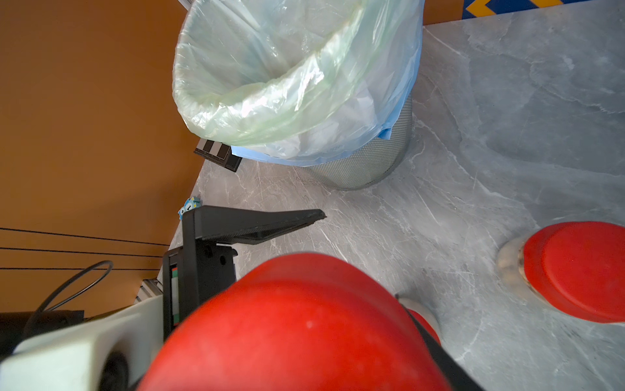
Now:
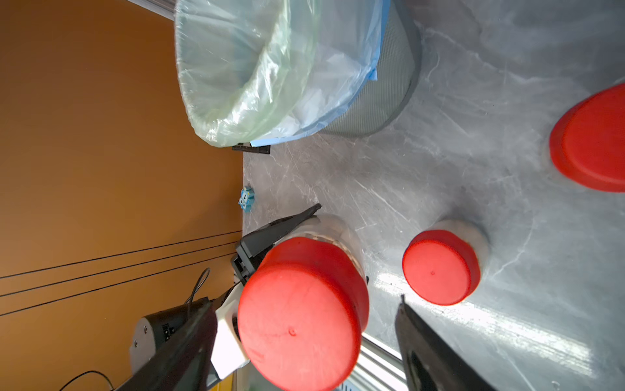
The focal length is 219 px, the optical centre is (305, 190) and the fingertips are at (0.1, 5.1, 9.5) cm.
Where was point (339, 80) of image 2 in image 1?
[355, 124]
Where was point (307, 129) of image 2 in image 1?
[303, 159]
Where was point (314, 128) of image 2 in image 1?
[311, 161]
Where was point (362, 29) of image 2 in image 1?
[390, 89]
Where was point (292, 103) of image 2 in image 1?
[312, 122]
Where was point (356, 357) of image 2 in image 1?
out of view
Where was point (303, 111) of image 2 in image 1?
[311, 138]
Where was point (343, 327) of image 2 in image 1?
out of view
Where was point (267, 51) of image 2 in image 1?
[316, 56]
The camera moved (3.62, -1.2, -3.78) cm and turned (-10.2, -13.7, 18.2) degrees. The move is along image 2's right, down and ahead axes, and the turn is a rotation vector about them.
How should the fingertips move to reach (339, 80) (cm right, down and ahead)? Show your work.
Same point in image 1: (355, 124)
Lens distortion: small
Without the rotation = (355, 124) rotated by (10.2, 13.7, -18.2) degrees = (386, 48)
Shift in x = 386 - 339 = 47 px
Pixels from centre = 386 - 305 = 81 px
Depth = (focal length * move right - pixels from centre * move ahead) / shift = (219 * 3.62 - 81 * (-3.78)) / 47 = (792.78 - (-306.18)) / 47 = 1098.96 / 47 = 23.4 cm
Right of the camera: about 3.5 cm
Down from the camera: about -11.0 cm
Offset = (right, down, depth) - fingertips = (3.5, -11.0, 23.4) - (0.1, 5.1, 9.5) = (3.4, -16.1, 13.9) cm
Would closing now pinch that exact spot? no
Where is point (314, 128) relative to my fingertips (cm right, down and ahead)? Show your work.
Same point in image 1: (311, 161)
Lens distortion: small
Without the rotation = (311, 161) rotated by (10.2, 13.7, -18.2) degrees = (349, 110)
Shift in x = 349 - 314 = 35 px
Pixels from centre = 349 - 305 = 44 px
Depth = (focal length * move right - pixels from centre * move ahead) / shift = (219 * 3.62 - 44 * (-3.78)) / 35 = (792.78 - (-166.32)) / 35 = 959.1 / 35 = 27.4 cm
Right of the camera: about 1.0 cm
Down from the camera: about -7.3 cm
Offset = (right, down, depth) - fingertips = (1.0, -7.3, 27.4) - (0.1, 5.1, 9.5) = (0.9, -12.4, 17.9) cm
Would closing now pinch that exact spot? no
